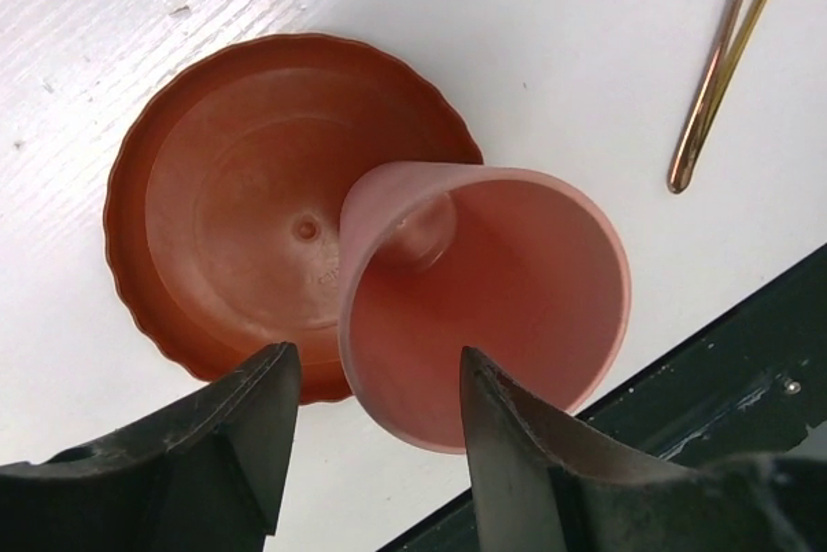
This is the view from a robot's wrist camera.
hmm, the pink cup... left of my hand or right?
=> right
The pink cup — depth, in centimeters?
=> 22.5 cm
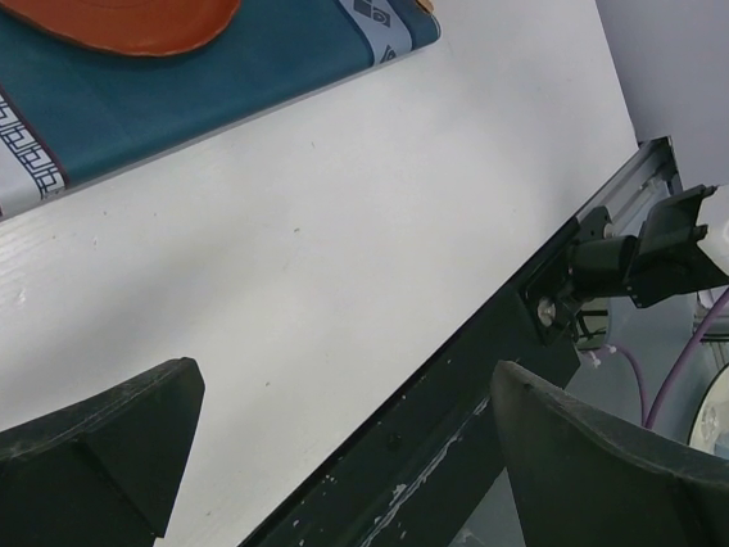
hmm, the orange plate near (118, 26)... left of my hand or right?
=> left
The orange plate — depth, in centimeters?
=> 26.8 cm
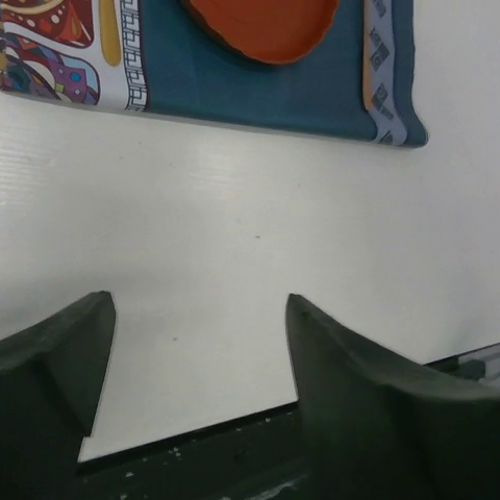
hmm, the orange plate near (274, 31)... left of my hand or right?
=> right
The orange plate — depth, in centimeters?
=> 32.0 cm
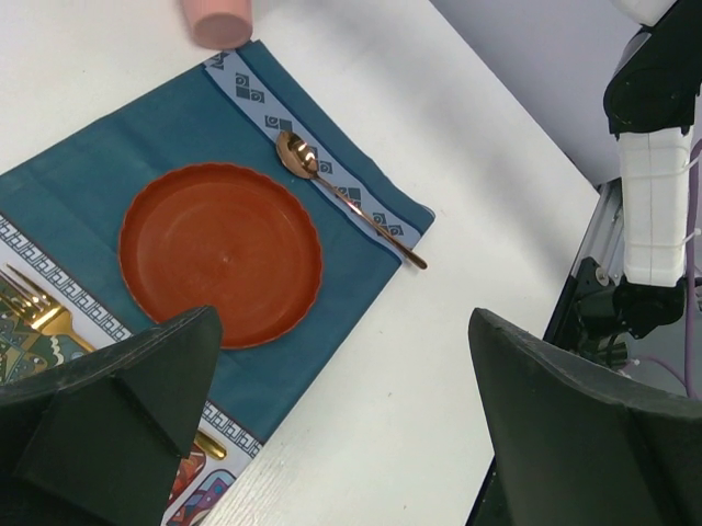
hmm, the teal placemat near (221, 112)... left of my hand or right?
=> left
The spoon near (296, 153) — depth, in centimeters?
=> 44.2 cm
